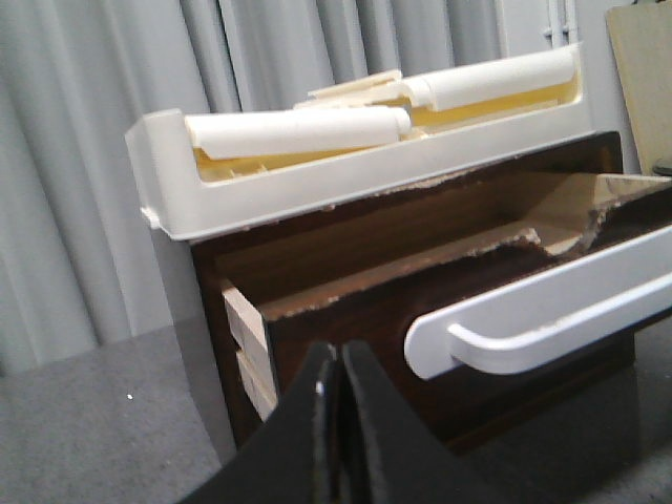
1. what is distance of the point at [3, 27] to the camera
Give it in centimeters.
About 68.3 centimeters.
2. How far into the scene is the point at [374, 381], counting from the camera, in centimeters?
About 9.2 centimeters.
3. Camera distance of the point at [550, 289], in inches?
About 9.7 inches.
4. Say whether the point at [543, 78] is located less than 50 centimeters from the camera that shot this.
Yes.
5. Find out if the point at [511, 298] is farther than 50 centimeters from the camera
No.
